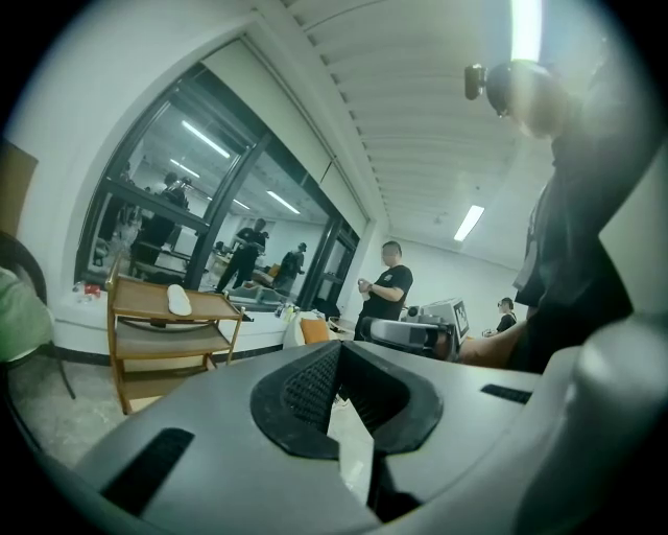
So how far is point 346,194 from point 335,279? (in centimeters) Answer: 155
How far is point 245,322 away from point 356,176? (in centimeters) Answer: 233
How much distance separates the camera from point 245,322? (in centimeters) Answer: 130
Point 399,225 and point 451,246: distance? (in centimeters) Answer: 137
depth of point 346,194
(in centimeters) Answer: 241
I want the depth gap: how far behind point 335,279 is point 399,225? (in centimeters) Answer: 63
which one closer to camera, point 451,246 or point 356,176? Answer: point 356,176
